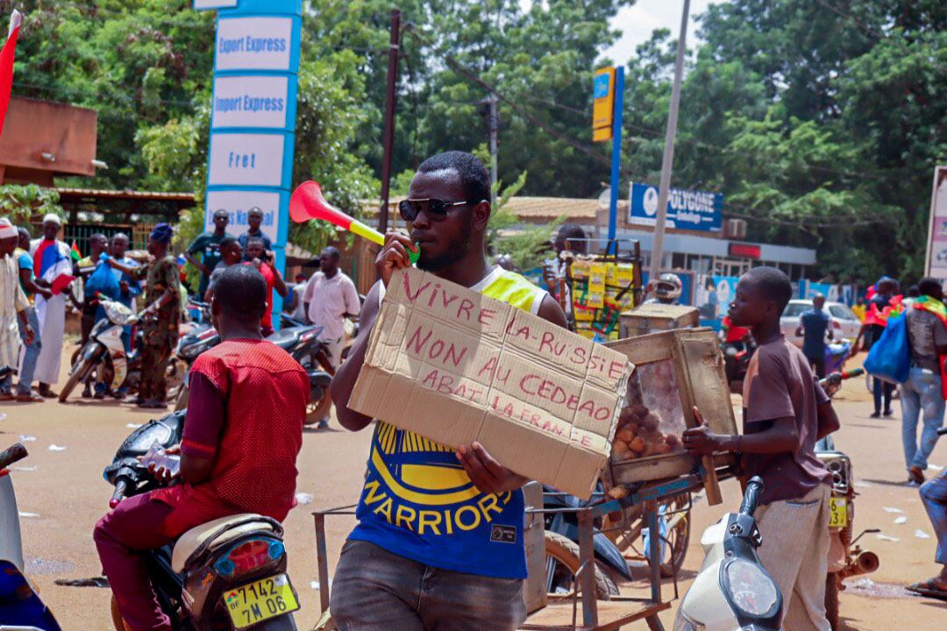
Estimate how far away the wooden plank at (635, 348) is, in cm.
455.9
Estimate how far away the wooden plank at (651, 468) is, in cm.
454.3
